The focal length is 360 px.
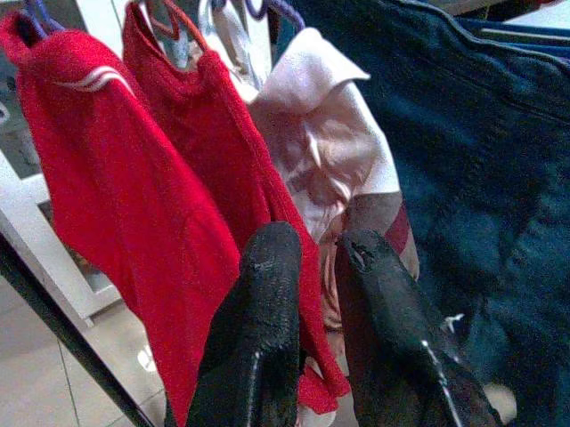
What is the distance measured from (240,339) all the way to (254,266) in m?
0.016

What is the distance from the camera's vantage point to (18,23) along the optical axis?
276 mm

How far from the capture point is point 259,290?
68 mm

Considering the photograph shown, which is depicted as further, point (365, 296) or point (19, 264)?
point (19, 264)

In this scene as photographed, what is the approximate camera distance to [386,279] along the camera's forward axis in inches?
2.75

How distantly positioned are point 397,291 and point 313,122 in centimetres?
17.0

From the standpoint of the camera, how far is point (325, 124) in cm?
21.8

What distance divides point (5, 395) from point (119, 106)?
3.264ft

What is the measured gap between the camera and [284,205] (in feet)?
0.614

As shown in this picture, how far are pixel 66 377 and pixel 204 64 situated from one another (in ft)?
3.225

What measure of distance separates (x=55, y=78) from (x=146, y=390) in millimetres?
829

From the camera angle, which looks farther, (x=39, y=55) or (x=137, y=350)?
(x=137, y=350)

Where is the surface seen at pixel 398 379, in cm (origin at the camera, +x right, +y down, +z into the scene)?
(1.8, 2.8, 6.0)

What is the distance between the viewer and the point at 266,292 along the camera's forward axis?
0.068 meters

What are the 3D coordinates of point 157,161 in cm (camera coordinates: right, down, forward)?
(-7.9, -3.0, 21.7)

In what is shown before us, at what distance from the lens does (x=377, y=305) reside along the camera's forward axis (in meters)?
0.065

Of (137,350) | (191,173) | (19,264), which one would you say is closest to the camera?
(191,173)

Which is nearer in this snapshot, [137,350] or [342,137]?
[342,137]

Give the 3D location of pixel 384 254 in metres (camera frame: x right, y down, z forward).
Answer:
(0.020, 0.009, 0.077)

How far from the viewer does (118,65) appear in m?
0.229

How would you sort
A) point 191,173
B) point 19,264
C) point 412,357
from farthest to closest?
1. point 19,264
2. point 191,173
3. point 412,357

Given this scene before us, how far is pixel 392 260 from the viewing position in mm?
77

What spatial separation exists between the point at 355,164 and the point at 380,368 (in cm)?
16.6
